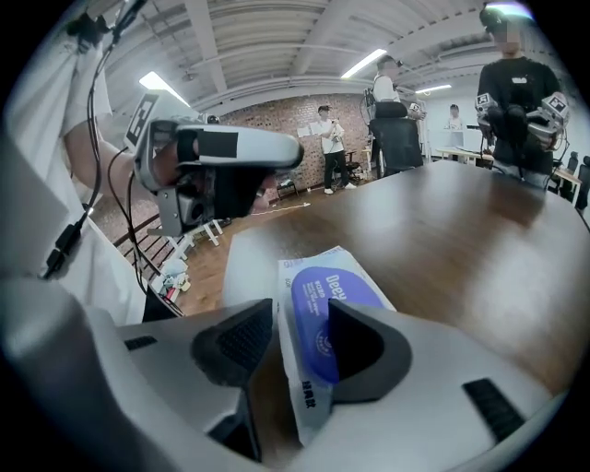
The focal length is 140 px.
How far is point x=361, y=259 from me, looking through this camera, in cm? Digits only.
19.7
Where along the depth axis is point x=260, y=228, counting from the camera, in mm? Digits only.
383
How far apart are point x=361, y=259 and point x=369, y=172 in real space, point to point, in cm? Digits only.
426.4
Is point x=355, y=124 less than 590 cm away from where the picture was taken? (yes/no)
Yes.
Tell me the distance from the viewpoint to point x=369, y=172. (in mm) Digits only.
3556
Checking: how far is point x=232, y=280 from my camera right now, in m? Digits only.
0.236
